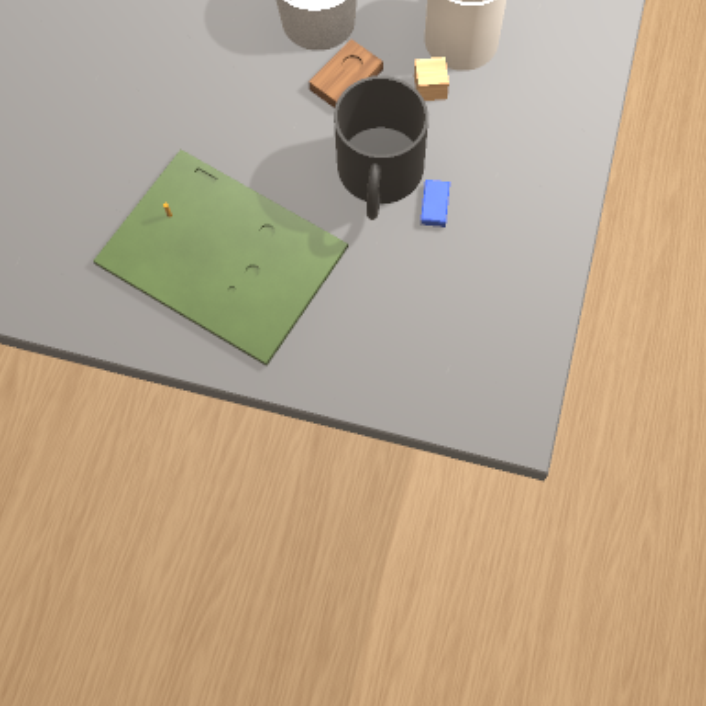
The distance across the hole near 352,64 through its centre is 21 mm.
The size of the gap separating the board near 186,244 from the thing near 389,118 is 33 mm.
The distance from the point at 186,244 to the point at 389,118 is 228 mm.
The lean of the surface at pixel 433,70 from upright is 90 deg.
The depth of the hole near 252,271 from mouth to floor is 4 mm.
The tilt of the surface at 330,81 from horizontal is 1 deg.
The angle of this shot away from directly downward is 18 deg.
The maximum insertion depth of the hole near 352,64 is 4 mm.
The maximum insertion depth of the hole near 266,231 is 3 mm.
